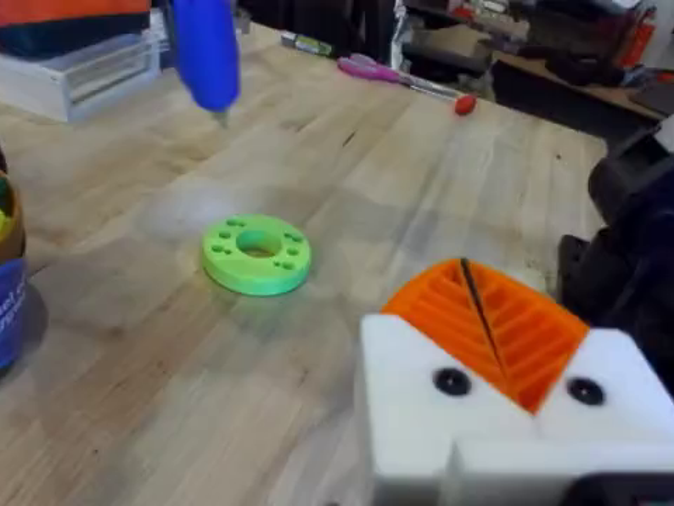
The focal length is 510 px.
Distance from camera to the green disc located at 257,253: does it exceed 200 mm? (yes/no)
Yes.
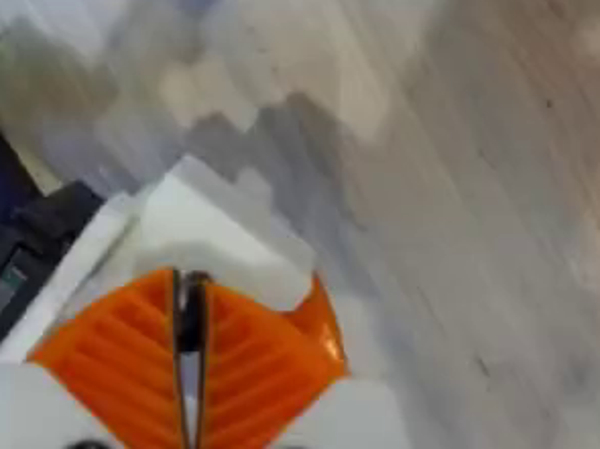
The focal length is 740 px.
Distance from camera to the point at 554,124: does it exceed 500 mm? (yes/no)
No.
